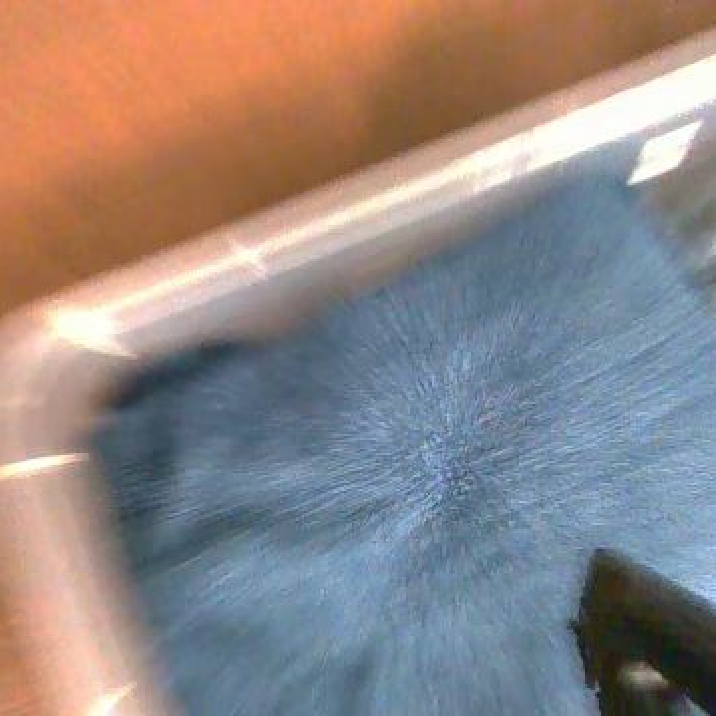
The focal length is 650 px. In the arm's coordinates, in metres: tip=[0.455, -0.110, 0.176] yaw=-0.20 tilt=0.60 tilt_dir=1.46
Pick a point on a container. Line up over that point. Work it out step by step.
Container: pixel (667, 116)
Going straight down, the gripper lands at: (292, 535)
Gap right in the picture ≈ 0.091 m
Gap up in the picture ≈ 0.102 m
Picture right, in the arm's axes = (cos(yaw), sin(yaw)) = (cos(-0.20), sin(-0.20)) = (0.980, -0.199)
Picture up, in the arm's axes = (-sin(yaw), cos(yaw)) = (0.199, 0.980)
Move = gap right * picture right + gap up * picture up = 0.091 * (0.980, -0.199) + 0.102 * (0.199, 0.980) = (0.109, 0.082) m
Target = tip + move = (0.455, -0.110) + (0.109, 0.082) = (0.564, -0.028) m
Distance to move = sqrt(0.109^2 + 0.082^2) = 0.136 m
Lined up already (within 0.02 m)? 0.136 >= 0.02, so no
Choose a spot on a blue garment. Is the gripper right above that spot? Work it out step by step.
Blue garment: pixel (380, 470)
Going straight down, the gripper lands at: (292, 535)
Gap right in the picture ≈ 0.021 m
Gap up in the picture ≈ 0.017 m
Picture right, in the arm's axes = (cos(yaw), sin(yaw)) = (cos(-0.20), sin(-0.20)) = (0.980, -0.199)
Picture up, in the arm's axes = (-sin(yaw), cos(yaw)) = (0.199, 0.980)
Move = gap right * picture right + gap up * picture up = 0.021 * (0.980, -0.199) + 0.017 * (0.199, 0.980) = (0.024, 0.012) m
Target = tip + move = (0.455, -0.110) + (0.024, 0.012) = (0.479, -0.098) m
Distance to move = sqrt(0.024^2 + 0.012^2) = 0.027 m
Lined up (within 0.02 m)? 0.027 >= 0.02, so no
